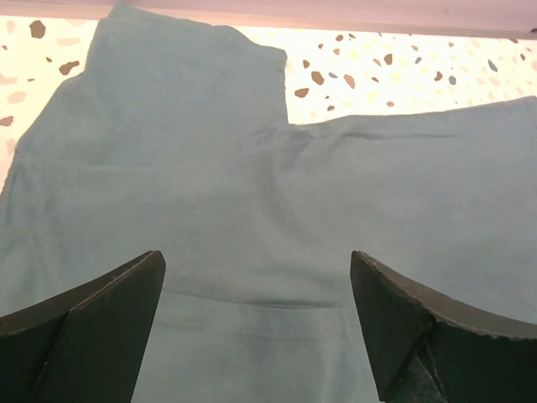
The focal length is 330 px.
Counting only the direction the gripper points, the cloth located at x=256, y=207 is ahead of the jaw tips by 4.5 inches.
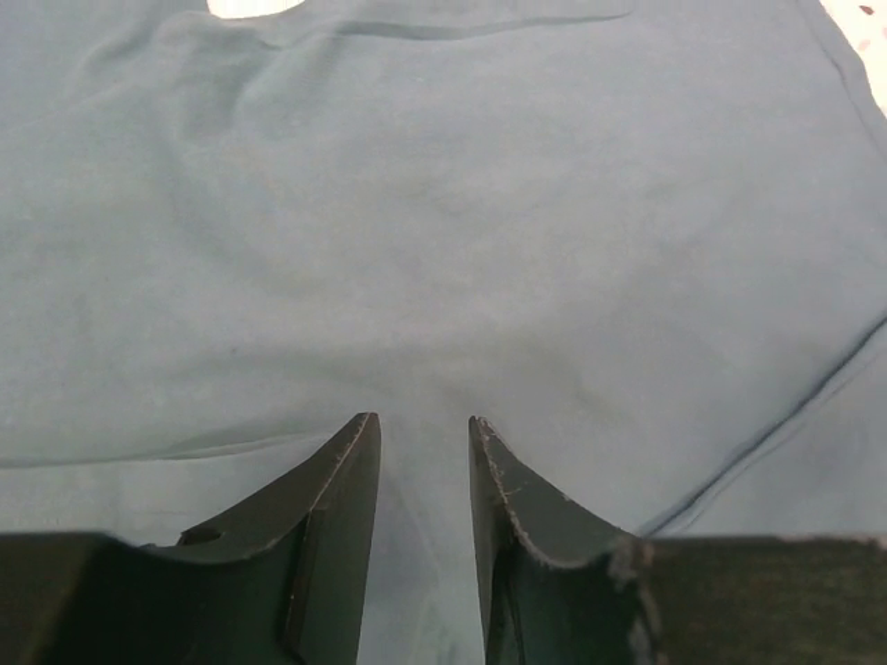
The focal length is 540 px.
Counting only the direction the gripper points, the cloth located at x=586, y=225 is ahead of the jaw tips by 5.3 inches.
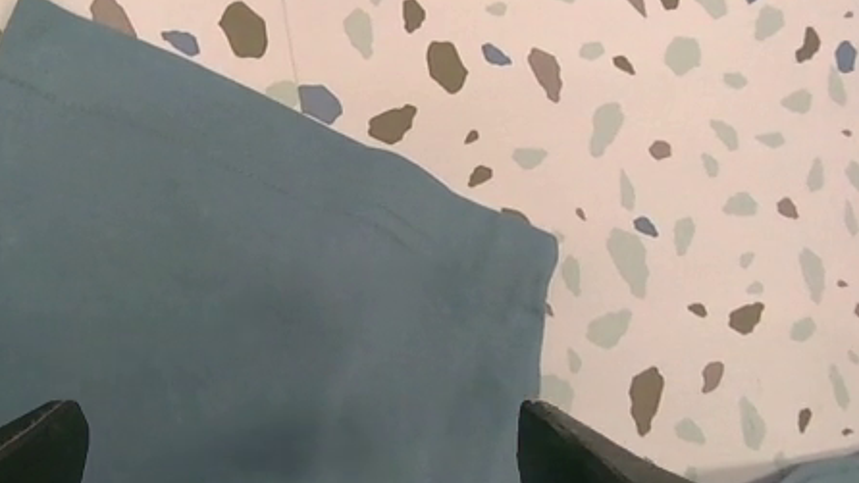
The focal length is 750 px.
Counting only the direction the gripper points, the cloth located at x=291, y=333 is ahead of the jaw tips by 2.5 inches.
